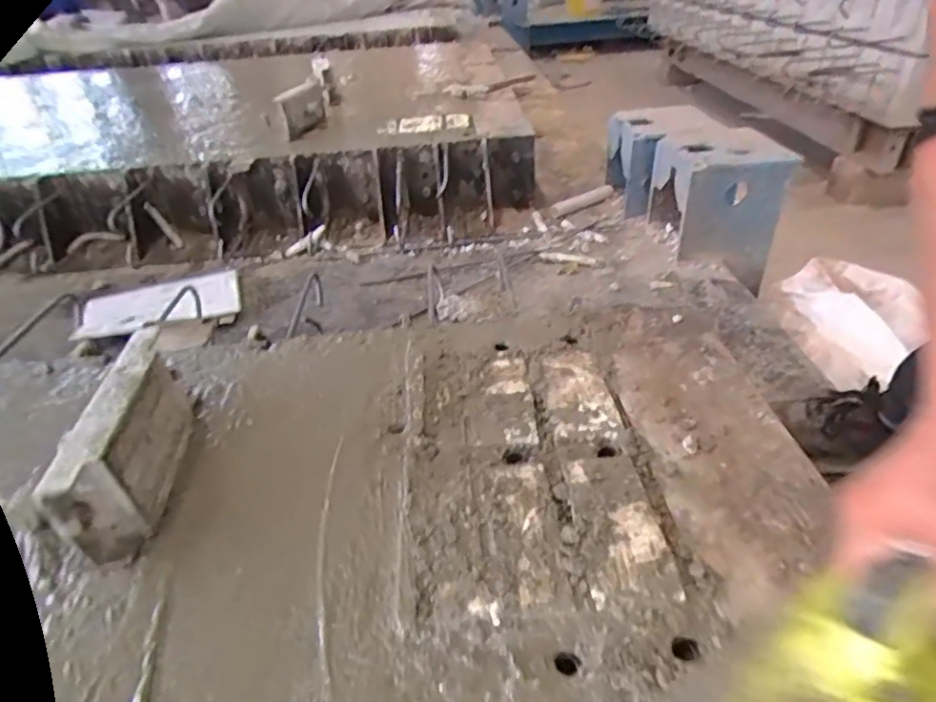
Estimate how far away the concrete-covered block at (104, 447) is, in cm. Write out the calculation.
Opposite edges: (178, 379), (68, 542)
True span ≈ 17.6 cm
Apparent span = √((178 − 68)² + (542 − 379)²) = 197 px
Focal length ≈ 570 px
Distance from the camera = focal length × true span / apparent span = 570 × 17.6 / 197 = 50.9 cm
